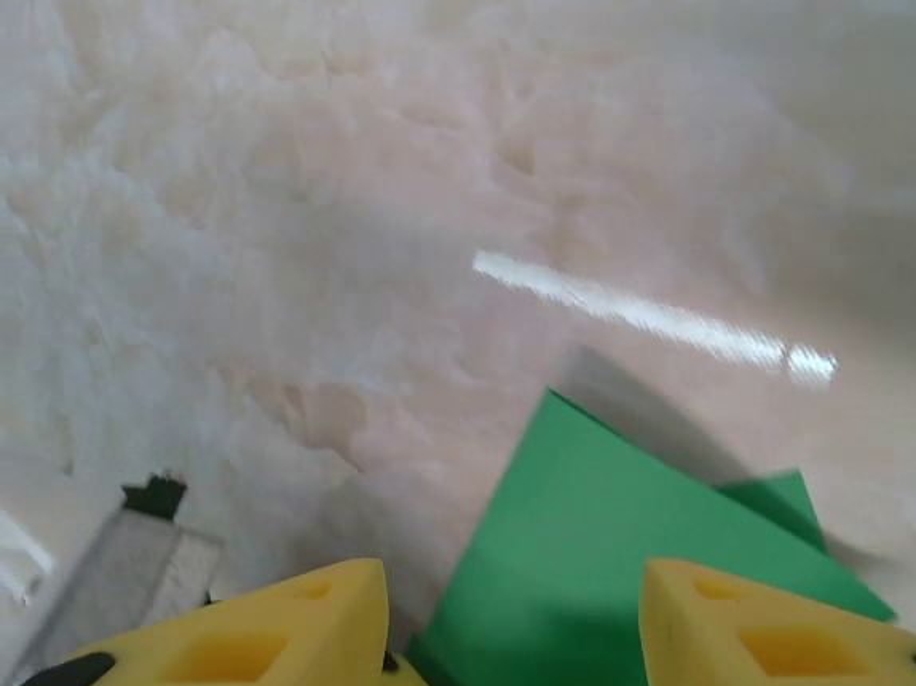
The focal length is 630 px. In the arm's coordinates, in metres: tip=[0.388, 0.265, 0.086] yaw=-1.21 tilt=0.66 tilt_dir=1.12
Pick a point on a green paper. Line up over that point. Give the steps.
Green paper: pixel (533, 630)
Where the gripper would land: (651, 491)
Offset right in the image ≈ -0.035 m
Offset up in the image ≈ -0.044 m
Image right, in the arm's axes = (cos(yaw), sin(yaw)) = (cos(-1.21), sin(-1.21)) = (0.353, -0.936)
Image up, in the arm's axes = (-sin(yaw), cos(yaw)) = (0.936, 0.353)
Move = offset right × image right + offset up × image up = -0.035 × (0.353, -0.936) + (-0.044) × (0.936, 0.353) = (-0.054, 0.017) m
Target = tip + move = (0.388, 0.265) + (-0.054, 0.017) = (0.334, 0.282) m
Length of the move = √((-0.054)² + 0.017²) = 0.057 m
Lined up before the move (within 0.02 m)? 0.057 ≥ 0.02, so no
